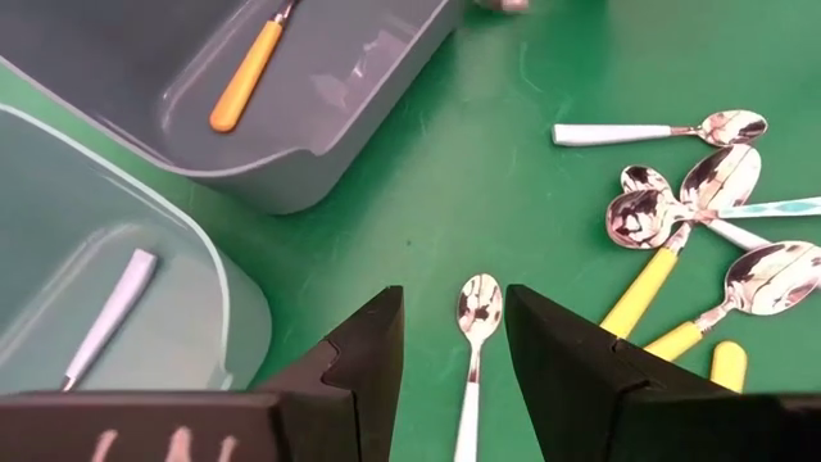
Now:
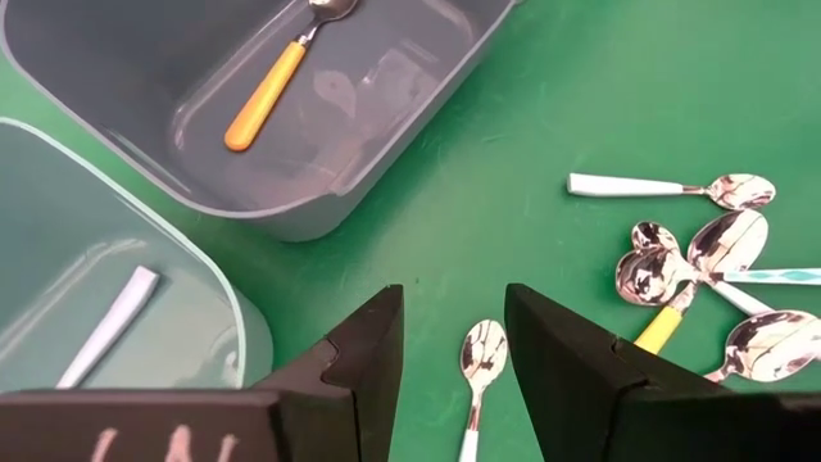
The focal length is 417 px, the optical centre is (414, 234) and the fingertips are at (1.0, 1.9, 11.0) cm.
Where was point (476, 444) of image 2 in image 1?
[477, 399]
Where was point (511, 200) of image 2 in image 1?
[497, 157]
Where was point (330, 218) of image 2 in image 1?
[316, 189]
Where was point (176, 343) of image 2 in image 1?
[178, 322]
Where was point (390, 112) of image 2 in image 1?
[368, 81]
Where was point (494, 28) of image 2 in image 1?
out of view
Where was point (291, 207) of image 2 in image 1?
[265, 162]
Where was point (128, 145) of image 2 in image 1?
[120, 130]
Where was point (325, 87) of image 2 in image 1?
[303, 63]
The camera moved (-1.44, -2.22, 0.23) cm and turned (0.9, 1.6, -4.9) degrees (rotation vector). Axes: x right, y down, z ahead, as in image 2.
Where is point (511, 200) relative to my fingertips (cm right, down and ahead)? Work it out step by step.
Match in image 1: (497, 157)
Lens distortion: small
Without the rotation = (497, 157) rotated by (-0.9, -1.6, 4.9) degrees = (491, 171)
Parallax in y = 171 - 200 = -29 px
Pixels from centre = 171 - 234 = -63 px
Depth = (focal length · move down - pixels from centre · move ahead) / parallax = (417 · (-2.22) - (-63) · 0.23) / (-29) = (-925.74 - (-14.49)) / (-29) = -911.25 / (-29) = 31.4 cm
Right of the camera = (x - centre x) · depth / focal length = (511 - 414) · 31.4 / 417 = 7.3 cm
Down from the camera = (y - centre y) · depth / focal length = (200 - 234) · 31.4 / 417 = -2.6 cm
Offset = (right, down, depth) - fingertips = (7.3, -2.6, 31.4) - (1.0, 1.9, 11.0) = (6.3, -4.5, 20.4) cm
Between the fingers? no
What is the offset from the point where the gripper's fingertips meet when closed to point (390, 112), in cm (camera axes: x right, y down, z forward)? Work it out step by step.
Match in image 1: (368, 81)
Lens distortion: small
Without the rotation = (368, 81) rotated by (-0.9, -1.6, 4.9) degrees = (369, 84)
Parallax in y = 84 - 112 = -28 px
Pixels from centre = 84 - 234 = -150 px
Depth = (focal length · move down - pixels from centre · move ahead) / parallax = (417 · (-2.22) - (-150) · 0.23) / (-28) = (-925.74 - (-34.5)) / (-28) = -891.24 / (-28) = 31.8 cm
Right of the camera = (x - centre x) · depth / focal length = (390 - 414) · 31.8 / 417 = -1.8 cm
Down from the camera = (y - centre y) · depth / focal length = (112 - 234) · 31.8 / 417 = -9.3 cm
Offset = (right, down, depth) - fingertips = (-1.8, -9.3, 31.8) - (1.0, 1.9, 11.0) = (-2.8, -11.2, 20.8) cm
Between the fingers? no
